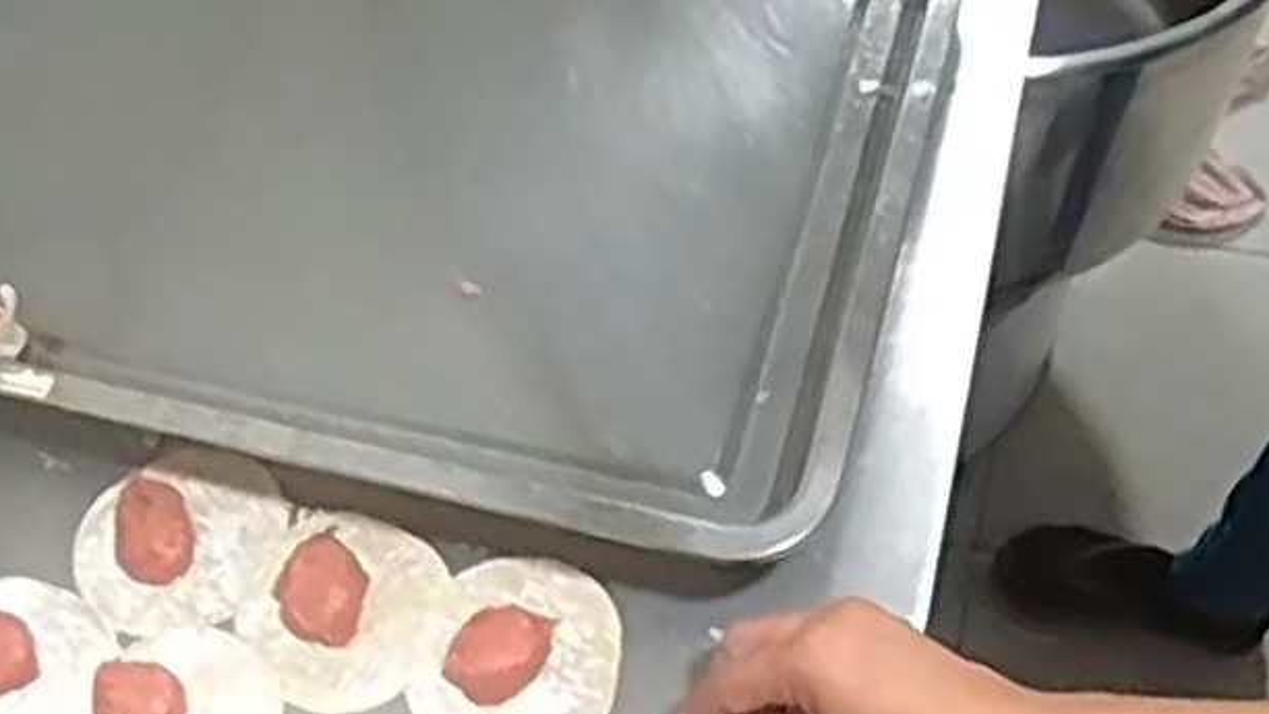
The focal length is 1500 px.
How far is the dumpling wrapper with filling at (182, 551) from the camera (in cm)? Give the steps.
Edges: (77, 529), (284, 529)
Physical size ≈ 8.5 cm
Size in pixels = 284 - 77 = 207 px
Depth = focal length * physical size / size in pixels = 1500 * 8.5 / 207 = 61.6 cm
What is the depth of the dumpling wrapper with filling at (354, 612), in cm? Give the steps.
Edges: (374, 520), (295, 707)
Physical size ≈ 8.0 cm
Size in pixels = sqrt((374 - 295)^2 + (707 - 520)^2) = 203 px
Depth = focal length * physical size / size in pixels = 1500 * 8.0 / 203 = 59.1 cm
